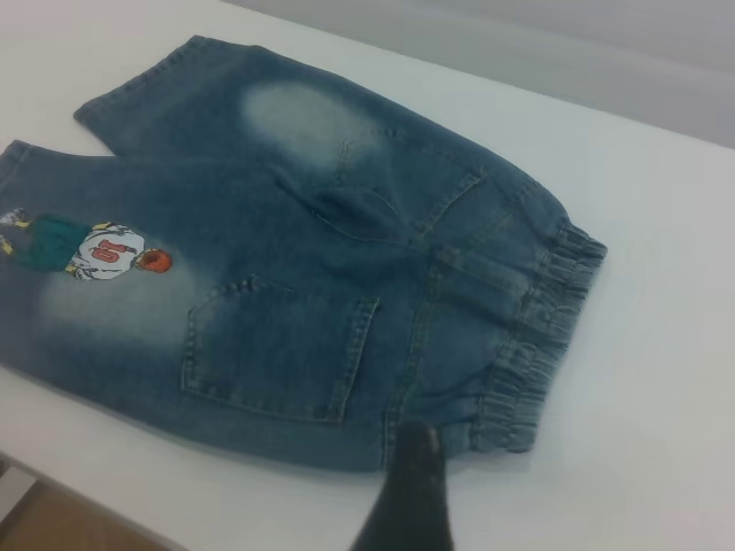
viewer distance to the surface at 80,55 (mm)	758
proximity winner the surface at 278,300 vs the surface at 679,216	surface at 278,300
distance from camera to the surface at 256,92 (mm)	697
closest between the surface at 59,137 and the surface at 583,245	surface at 583,245
